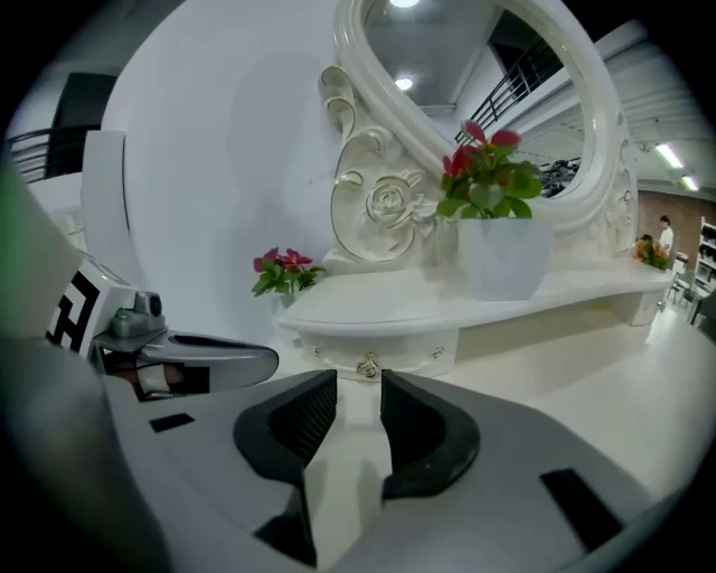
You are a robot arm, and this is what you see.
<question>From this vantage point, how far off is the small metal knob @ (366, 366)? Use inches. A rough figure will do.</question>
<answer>About 6 inches</answer>
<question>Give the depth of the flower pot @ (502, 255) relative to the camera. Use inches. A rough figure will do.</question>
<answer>About 4 inches</answer>
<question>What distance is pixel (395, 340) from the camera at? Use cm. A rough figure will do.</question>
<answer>About 14 centimetres</answer>
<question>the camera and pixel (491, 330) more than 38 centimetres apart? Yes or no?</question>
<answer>No</answer>
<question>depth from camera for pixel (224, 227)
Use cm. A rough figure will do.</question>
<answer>About 29 centimetres</answer>
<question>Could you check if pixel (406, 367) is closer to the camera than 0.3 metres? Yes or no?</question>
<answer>Yes</answer>
